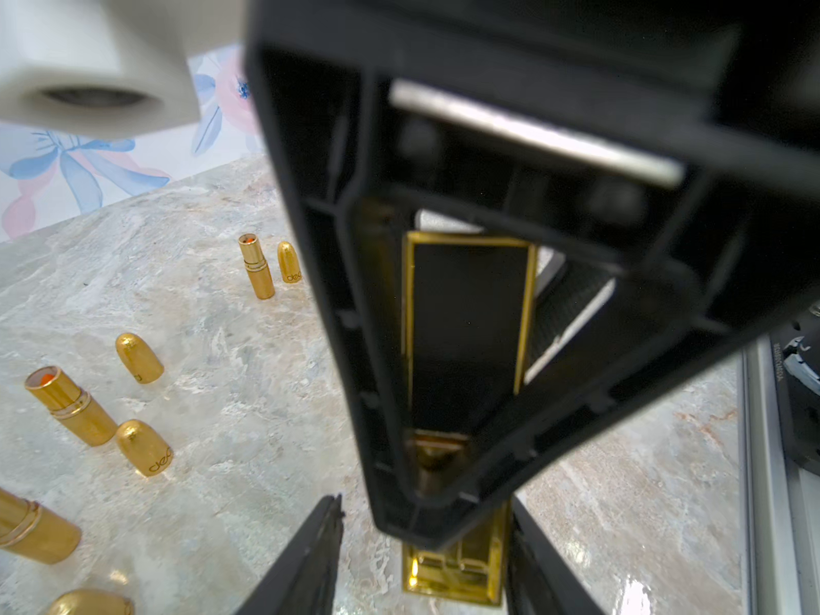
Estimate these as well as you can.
[INFO] the bullet-shaped gold cap at (138, 357) left/right of gripper: left
[INFO] jaw tips to the bullet-shaped gold cap at (138, 357) forward along the approach axis: 153 millimeters
[INFO] TCP to the gold lipstick at (70, 402) along tool axis: 102 millimeters
